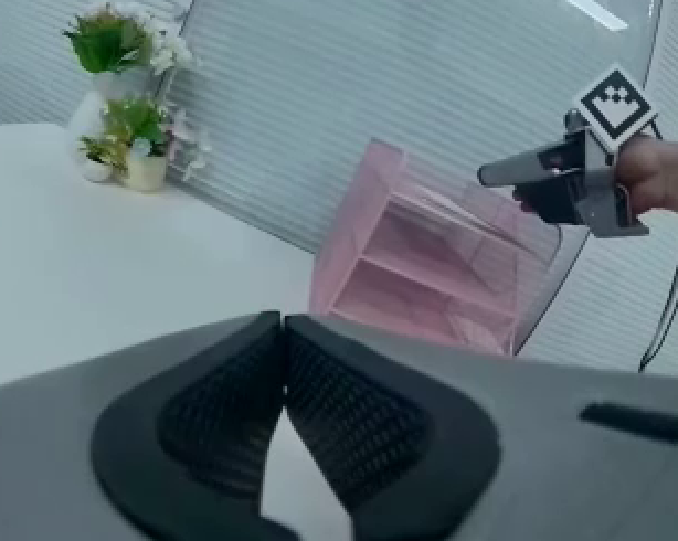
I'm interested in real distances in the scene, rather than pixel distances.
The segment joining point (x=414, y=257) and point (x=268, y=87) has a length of forty-five centimetres.
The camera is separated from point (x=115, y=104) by forty-eight centimetres.
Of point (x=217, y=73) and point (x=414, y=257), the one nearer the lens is point (x=414, y=257).
